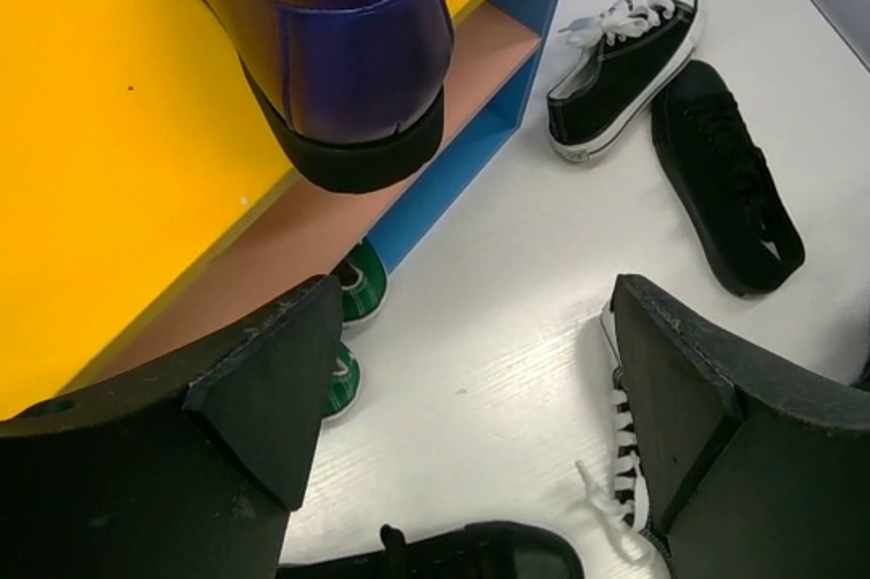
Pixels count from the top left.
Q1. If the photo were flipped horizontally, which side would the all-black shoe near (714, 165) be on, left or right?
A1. left

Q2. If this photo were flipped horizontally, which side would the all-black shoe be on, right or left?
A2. left

